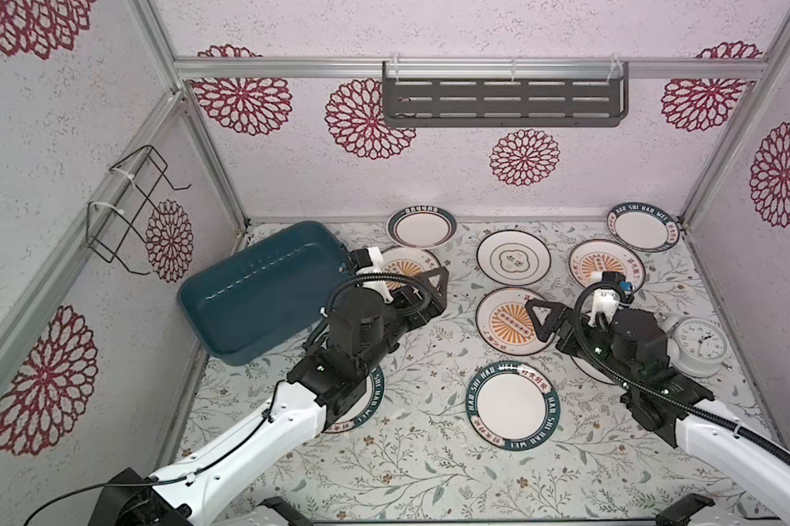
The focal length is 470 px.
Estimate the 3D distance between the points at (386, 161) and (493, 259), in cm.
35.7
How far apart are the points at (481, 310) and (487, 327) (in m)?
0.044
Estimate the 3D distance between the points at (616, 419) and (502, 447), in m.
0.232
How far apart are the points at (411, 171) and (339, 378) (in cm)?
70.0
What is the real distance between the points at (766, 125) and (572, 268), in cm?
50.8
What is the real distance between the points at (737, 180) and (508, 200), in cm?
53.7
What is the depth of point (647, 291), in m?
1.103
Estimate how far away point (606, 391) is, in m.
0.943
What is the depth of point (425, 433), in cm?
88.8
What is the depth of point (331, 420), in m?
0.583
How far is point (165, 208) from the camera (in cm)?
96.2
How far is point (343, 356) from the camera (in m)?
0.602
